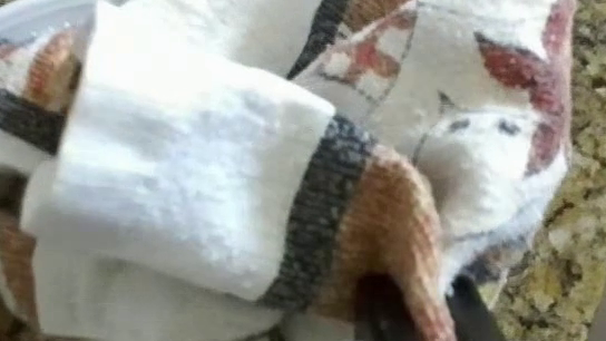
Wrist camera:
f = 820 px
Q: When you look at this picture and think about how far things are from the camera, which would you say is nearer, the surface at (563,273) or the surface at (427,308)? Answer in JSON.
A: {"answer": "surface at (427,308)"}
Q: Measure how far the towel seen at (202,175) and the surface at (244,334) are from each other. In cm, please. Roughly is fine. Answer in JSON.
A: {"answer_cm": 3}
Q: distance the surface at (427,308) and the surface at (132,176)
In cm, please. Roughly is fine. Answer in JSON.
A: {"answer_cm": 6}
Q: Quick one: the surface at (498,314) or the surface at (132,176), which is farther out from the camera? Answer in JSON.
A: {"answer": "surface at (498,314)"}
